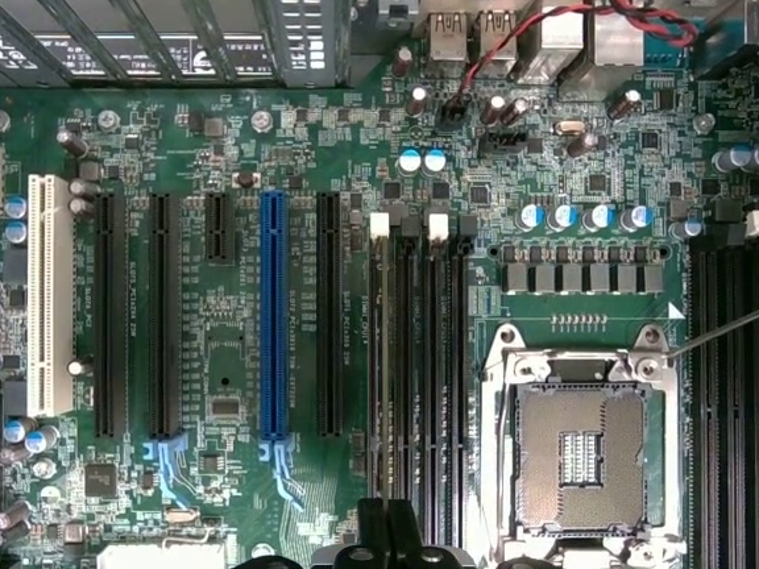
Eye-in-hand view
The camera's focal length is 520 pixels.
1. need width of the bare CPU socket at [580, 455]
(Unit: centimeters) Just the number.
4.8
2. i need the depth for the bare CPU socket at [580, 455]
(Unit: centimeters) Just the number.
19.8
